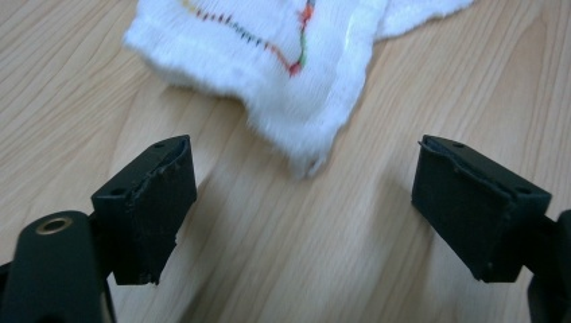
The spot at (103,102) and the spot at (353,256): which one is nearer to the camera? the spot at (353,256)
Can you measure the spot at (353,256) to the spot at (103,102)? 11.3 cm
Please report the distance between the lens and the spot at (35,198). 10.1 cm
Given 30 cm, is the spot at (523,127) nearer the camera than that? yes
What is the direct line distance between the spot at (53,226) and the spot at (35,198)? 5.6 cm
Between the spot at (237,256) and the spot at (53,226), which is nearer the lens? the spot at (53,226)
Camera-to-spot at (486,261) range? 6.7 cm
